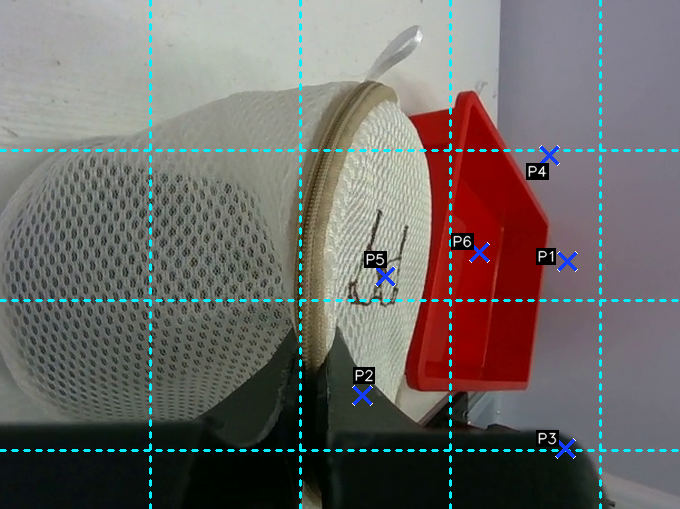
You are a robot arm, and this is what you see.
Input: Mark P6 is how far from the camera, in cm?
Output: 69 cm.
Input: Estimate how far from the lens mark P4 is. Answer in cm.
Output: 72 cm.
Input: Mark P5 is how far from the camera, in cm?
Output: 17 cm.
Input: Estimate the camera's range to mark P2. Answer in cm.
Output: 9 cm.
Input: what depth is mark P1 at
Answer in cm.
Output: 73 cm.
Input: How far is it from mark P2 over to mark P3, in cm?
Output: 6 cm.
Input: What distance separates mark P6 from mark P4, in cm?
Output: 21 cm.
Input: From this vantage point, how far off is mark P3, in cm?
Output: 3 cm.
